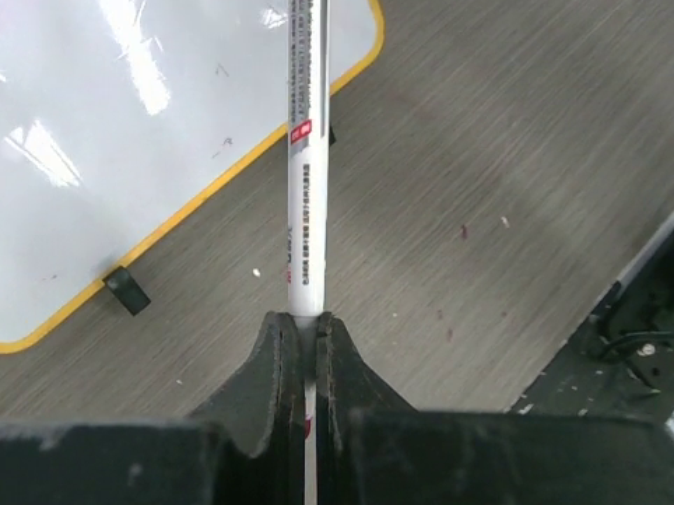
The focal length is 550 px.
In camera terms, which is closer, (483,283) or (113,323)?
(113,323)

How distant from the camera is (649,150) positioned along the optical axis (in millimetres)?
455

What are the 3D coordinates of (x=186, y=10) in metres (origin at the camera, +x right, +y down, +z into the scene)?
(-0.075, -0.121, 0.273)

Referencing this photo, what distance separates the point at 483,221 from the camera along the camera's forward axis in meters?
0.40

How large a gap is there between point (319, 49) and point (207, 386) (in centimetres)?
24.5

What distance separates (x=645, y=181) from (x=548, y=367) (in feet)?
0.58

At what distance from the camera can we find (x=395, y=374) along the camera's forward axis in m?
0.36

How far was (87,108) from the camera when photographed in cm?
25.9

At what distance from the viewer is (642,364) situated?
415 millimetres

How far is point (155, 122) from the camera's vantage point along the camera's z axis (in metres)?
0.28

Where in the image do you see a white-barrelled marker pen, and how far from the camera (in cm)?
(306, 171), 13.7 cm

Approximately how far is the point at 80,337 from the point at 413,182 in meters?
0.23

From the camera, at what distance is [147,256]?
1.068 feet

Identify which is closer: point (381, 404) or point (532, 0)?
point (381, 404)

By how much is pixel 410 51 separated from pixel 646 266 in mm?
248

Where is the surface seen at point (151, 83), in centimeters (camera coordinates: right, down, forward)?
(-9.4, -8.5, 27.4)

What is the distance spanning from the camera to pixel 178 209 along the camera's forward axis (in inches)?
12.10

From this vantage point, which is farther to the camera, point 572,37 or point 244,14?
point 572,37
